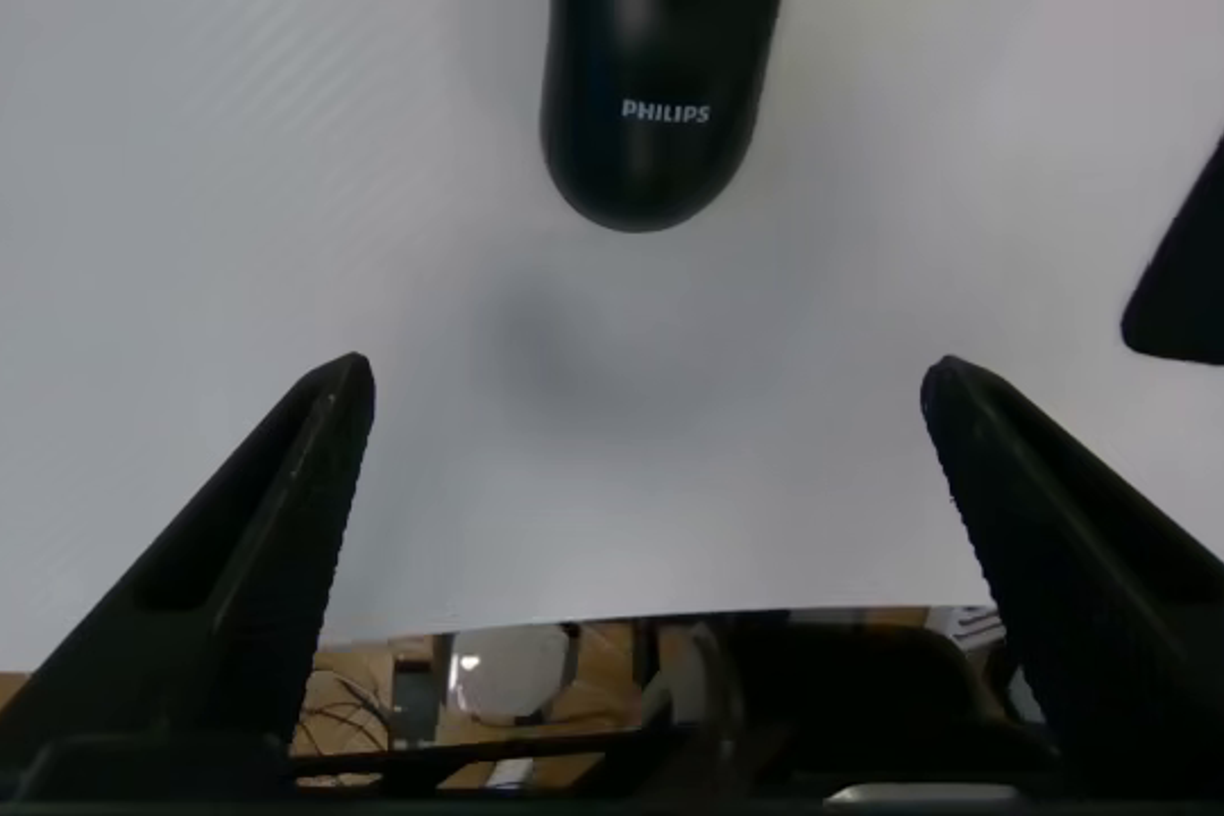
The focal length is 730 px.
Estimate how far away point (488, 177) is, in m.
0.203
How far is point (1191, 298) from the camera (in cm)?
23.9
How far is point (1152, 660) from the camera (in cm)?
7.7
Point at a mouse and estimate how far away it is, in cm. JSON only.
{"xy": [653, 60], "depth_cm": 15.9}
